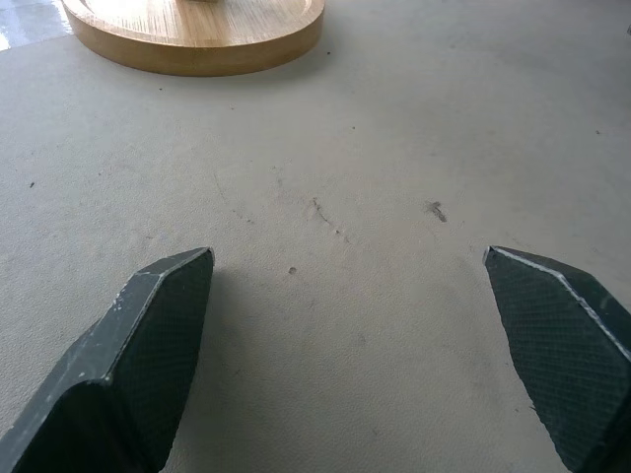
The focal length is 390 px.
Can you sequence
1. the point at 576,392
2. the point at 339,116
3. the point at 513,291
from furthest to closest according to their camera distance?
1. the point at 339,116
2. the point at 513,291
3. the point at 576,392

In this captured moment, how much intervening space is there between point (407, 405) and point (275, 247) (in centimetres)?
5.4

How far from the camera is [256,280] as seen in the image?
0.347 ft

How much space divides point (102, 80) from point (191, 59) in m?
0.038

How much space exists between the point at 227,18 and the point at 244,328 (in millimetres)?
149

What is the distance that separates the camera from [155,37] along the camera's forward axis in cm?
15.8

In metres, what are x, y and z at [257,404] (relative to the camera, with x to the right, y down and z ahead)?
(-0.013, 0.037, 0.086)

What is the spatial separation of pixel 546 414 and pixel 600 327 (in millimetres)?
24

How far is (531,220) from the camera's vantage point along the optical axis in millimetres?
126

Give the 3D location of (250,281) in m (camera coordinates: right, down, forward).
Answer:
(-0.017, 0.012, 0.105)

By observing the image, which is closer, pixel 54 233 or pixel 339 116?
pixel 54 233

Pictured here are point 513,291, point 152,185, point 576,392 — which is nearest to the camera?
point 576,392

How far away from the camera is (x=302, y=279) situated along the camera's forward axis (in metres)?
0.107

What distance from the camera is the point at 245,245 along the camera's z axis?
11.2 centimetres

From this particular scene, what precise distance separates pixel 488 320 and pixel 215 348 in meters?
0.071

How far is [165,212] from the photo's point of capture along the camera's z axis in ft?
0.383

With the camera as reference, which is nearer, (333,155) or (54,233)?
(54,233)

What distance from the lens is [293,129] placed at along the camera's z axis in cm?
14.8

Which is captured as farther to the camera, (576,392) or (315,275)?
(315,275)

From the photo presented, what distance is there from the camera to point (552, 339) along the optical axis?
0.075m

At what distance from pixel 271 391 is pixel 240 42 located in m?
0.140

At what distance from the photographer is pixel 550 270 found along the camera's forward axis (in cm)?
7.6

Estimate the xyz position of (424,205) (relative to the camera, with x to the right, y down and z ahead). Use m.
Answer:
(0.036, -0.011, 0.128)
